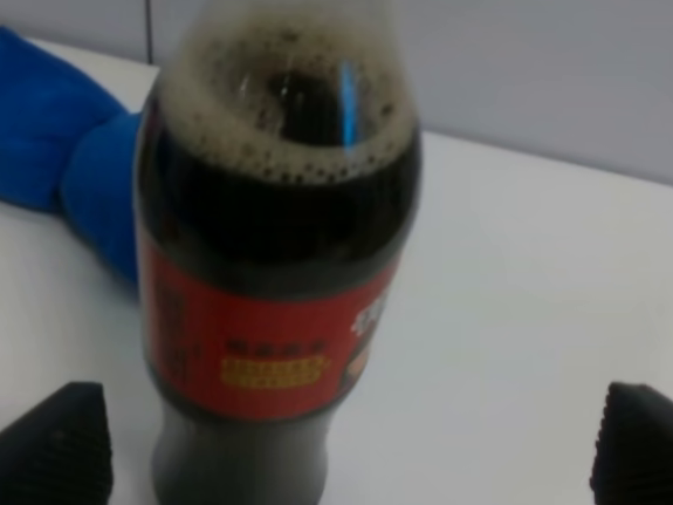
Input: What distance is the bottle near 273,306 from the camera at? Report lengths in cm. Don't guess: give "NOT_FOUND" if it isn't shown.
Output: The depth is 14.0 centimeters.
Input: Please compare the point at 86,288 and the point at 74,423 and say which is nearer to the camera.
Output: The point at 74,423, it seems.
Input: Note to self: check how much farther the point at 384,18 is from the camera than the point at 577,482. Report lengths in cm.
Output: Something like 9.5 centimeters.
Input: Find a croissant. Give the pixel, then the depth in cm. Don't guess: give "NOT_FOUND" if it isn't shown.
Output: NOT_FOUND
